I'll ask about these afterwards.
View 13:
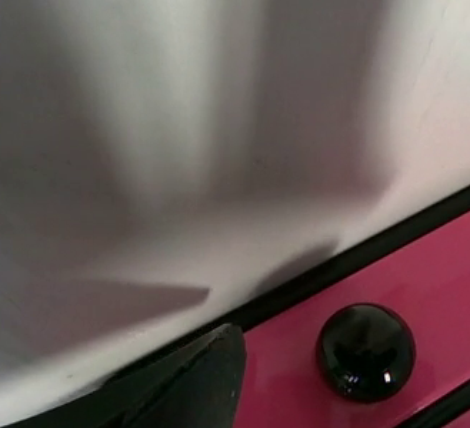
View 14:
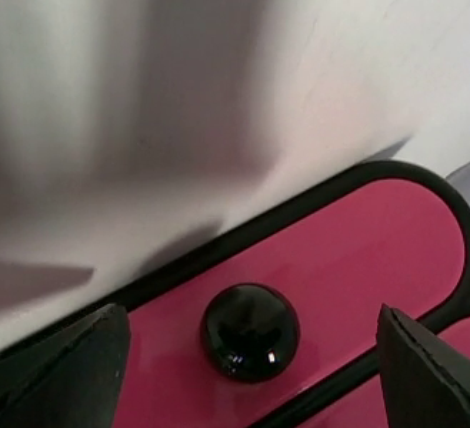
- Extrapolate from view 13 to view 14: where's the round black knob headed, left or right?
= left
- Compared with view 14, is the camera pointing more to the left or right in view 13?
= left
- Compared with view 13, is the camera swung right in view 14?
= yes
